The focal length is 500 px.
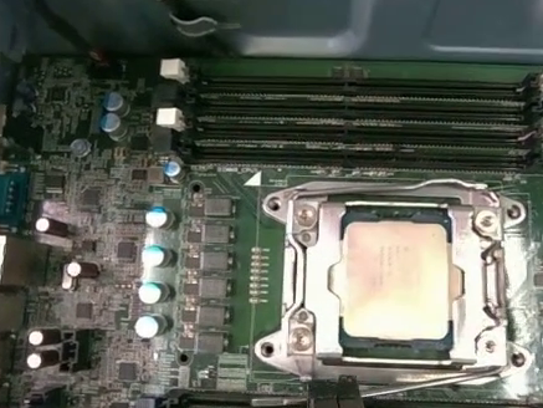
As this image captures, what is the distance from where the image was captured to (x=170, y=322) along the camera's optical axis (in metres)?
0.192

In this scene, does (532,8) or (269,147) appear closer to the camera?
(532,8)

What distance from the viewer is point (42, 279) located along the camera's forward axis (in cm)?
19.8

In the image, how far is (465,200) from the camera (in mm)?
187

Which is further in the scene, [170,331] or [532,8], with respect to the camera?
[170,331]

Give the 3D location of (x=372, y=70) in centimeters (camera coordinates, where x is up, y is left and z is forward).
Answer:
(5.5, -4.2, 20.2)

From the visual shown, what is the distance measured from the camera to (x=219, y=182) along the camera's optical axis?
0.200 meters

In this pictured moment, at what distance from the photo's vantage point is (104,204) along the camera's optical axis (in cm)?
20.3

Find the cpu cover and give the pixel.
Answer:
(303, 278)

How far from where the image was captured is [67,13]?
0.184m

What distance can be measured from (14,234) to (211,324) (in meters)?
0.087

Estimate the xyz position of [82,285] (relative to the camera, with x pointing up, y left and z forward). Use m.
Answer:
(-0.032, 0.074, 0.198)

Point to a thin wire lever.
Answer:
(406,187)

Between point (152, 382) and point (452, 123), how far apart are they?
0.155 meters

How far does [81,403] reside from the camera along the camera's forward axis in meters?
0.189

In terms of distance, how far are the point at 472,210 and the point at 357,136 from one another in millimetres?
53

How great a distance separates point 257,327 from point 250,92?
0.094 meters

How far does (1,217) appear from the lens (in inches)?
7.81
